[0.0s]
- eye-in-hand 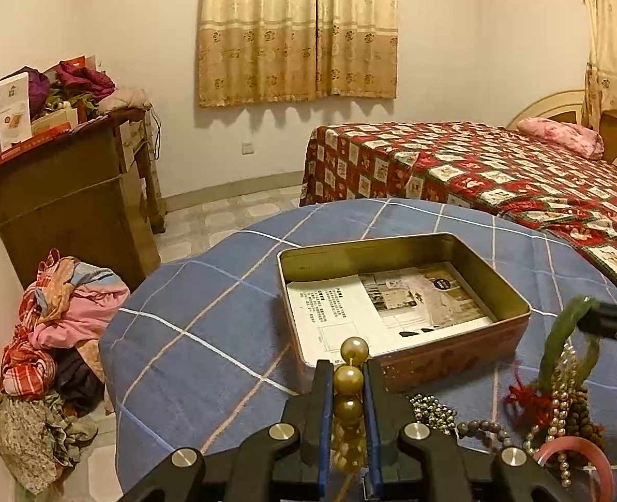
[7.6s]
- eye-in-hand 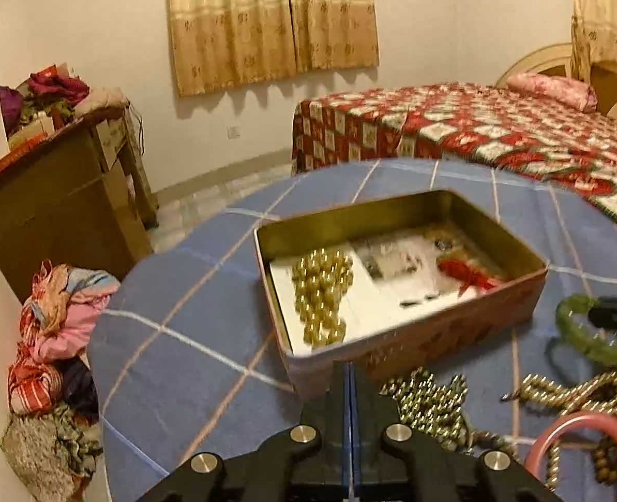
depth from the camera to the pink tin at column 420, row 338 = 6.8 inches
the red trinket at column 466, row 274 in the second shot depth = 9.7 inches
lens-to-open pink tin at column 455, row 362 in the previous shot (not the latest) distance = 8.4 inches
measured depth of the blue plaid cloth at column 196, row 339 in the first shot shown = 10.3 inches
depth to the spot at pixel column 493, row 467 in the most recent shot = 2.0 inches
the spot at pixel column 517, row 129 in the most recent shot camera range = 25.7 inches
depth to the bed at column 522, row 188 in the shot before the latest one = 24.5 inches
